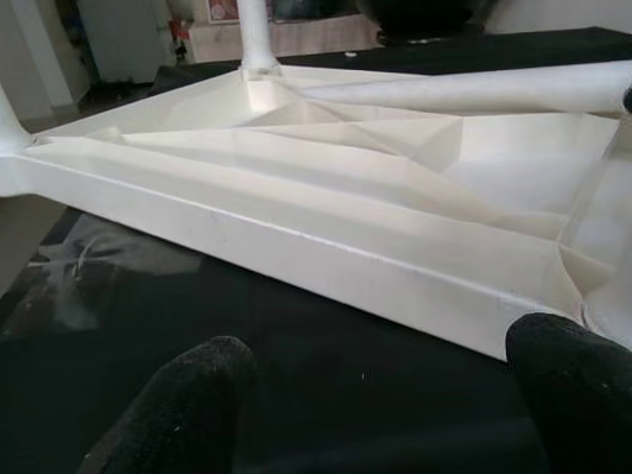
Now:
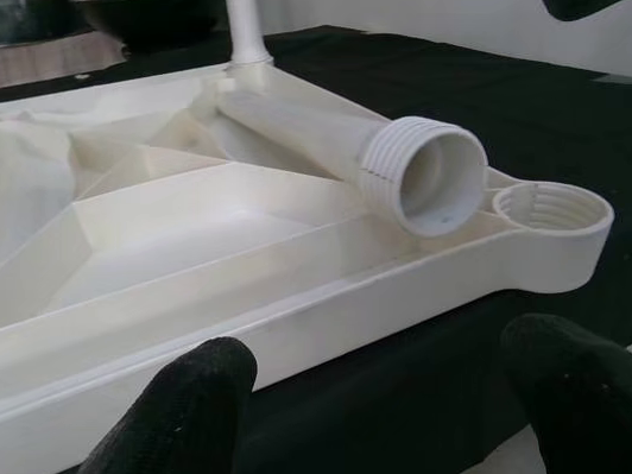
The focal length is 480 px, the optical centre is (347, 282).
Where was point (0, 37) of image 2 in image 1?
[281, 13]
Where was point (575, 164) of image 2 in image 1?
out of view
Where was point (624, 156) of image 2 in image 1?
out of view
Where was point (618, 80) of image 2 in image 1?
out of view
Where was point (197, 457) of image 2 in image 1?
on the gripper
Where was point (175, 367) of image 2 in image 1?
on the gripper
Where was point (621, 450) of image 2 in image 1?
on the gripper
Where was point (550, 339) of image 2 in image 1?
on the gripper
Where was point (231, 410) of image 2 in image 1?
on the gripper
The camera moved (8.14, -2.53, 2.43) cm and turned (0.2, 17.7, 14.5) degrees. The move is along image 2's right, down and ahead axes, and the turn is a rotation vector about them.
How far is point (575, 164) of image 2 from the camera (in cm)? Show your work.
In image 1: out of view, so can't triangulate
Estimated depth ≈ 36.0 cm
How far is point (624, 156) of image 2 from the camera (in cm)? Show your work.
In image 1: out of view, so can't triangulate
Estimated depth ≈ 36.7 cm
